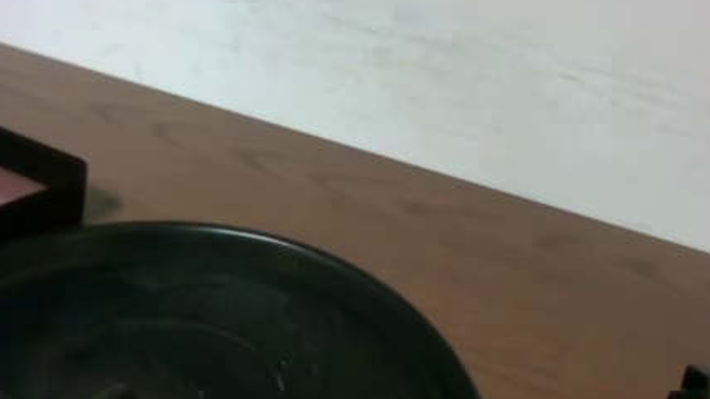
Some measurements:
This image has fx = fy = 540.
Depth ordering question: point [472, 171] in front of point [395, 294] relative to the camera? No.
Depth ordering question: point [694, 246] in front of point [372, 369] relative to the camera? No.
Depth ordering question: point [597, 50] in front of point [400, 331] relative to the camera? No.
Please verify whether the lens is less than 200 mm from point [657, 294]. No.
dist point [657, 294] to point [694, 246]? 128 mm.
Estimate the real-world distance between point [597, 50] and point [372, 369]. 387 mm.
